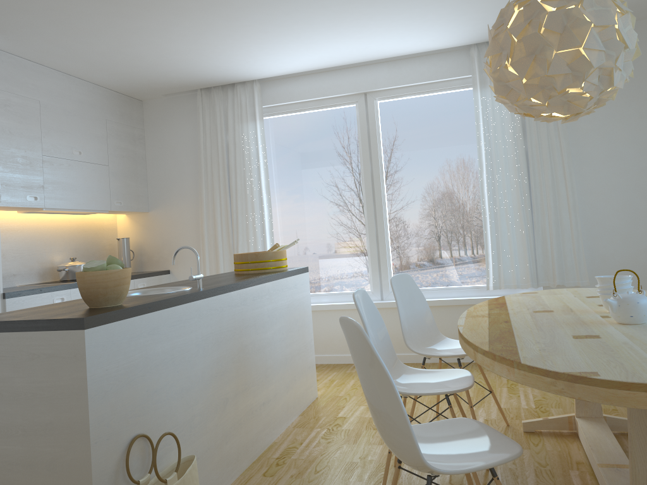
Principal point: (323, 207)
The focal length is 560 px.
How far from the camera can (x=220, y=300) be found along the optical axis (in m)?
2.76

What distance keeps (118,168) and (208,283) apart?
8.76 ft

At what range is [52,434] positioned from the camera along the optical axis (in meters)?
1.86

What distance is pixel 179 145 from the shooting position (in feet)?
18.5

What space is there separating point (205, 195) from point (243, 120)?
32.3 inches

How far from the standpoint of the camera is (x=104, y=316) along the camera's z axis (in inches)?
76.1

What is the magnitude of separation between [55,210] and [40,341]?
2.92 m

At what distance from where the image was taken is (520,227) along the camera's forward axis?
460 centimetres

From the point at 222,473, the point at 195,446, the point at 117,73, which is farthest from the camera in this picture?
the point at 117,73

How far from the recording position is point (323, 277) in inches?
207

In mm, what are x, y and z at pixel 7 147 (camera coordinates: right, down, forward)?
(-2302, -436, 4078)

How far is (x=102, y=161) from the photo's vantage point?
16.7ft

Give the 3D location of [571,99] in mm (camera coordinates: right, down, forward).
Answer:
(1040, -452, 2344)

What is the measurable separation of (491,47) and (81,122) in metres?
3.70

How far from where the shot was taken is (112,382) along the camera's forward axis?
1.94 m

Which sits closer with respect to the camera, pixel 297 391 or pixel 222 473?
pixel 222 473

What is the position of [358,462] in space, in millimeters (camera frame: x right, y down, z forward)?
(178, 1300, 2845)

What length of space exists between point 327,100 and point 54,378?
388cm

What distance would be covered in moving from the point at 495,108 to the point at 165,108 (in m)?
3.21

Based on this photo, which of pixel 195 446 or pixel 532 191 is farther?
pixel 532 191

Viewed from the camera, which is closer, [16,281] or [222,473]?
[222,473]

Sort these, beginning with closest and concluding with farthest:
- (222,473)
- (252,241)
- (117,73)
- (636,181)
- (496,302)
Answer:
1. (222,473)
2. (496,302)
3. (636,181)
4. (117,73)
5. (252,241)

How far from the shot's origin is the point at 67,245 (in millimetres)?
5113
